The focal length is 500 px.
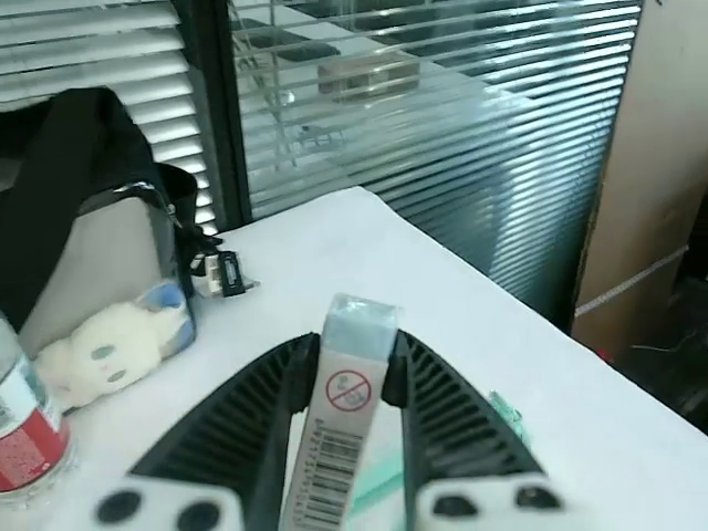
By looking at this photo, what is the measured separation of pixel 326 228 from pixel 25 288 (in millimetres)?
329

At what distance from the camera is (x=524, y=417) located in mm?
406

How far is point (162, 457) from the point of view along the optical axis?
0.272 ft

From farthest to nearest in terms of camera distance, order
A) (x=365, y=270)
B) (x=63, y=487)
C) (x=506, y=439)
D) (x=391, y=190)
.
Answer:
(x=391, y=190), (x=365, y=270), (x=63, y=487), (x=506, y=439)

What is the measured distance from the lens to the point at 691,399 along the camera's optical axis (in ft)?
4.06

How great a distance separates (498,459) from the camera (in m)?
0.09

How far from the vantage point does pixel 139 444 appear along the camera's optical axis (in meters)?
0.37

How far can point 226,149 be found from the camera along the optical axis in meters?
0.58

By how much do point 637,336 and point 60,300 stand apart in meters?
1.42

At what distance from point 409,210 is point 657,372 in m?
0.93

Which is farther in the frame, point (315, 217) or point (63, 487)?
point (315, 217)

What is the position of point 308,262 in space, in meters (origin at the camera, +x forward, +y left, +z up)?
(0.540, 0.061, 0.003)

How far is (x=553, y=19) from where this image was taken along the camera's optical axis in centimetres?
78.7

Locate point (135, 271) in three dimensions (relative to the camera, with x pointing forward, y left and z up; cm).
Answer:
(37.3, 17.1, -0.4)

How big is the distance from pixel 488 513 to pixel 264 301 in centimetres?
43.4

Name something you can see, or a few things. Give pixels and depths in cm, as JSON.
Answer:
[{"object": "small black clip", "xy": [221, 271], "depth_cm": 43.6}, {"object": "plush toy", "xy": [100, 350], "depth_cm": 36.5}, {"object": "bottle", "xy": [22, 425], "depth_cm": 29.0}, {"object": "black bag", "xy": [76, 167], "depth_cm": 32.6}, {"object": "white table", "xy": [365, 242], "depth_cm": 56.9}, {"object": "barcode label", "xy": [337, 441], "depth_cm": 13.4}]

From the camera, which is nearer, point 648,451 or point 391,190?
point 648,451

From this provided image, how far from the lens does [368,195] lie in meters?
0.65
